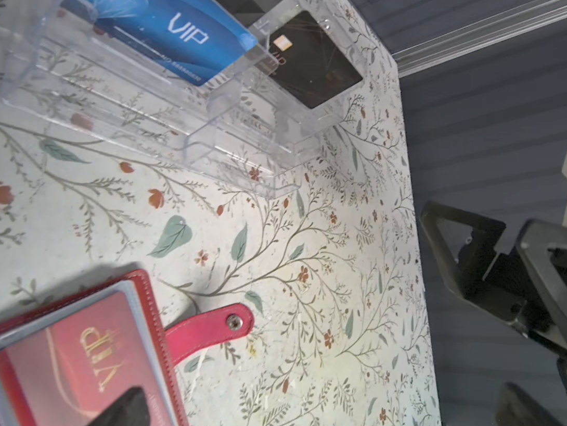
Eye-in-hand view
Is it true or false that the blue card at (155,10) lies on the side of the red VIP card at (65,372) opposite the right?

false

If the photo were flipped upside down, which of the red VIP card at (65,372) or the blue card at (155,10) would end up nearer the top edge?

the red VIP card

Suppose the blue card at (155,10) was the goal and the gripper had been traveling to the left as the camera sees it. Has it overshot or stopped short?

stopped short

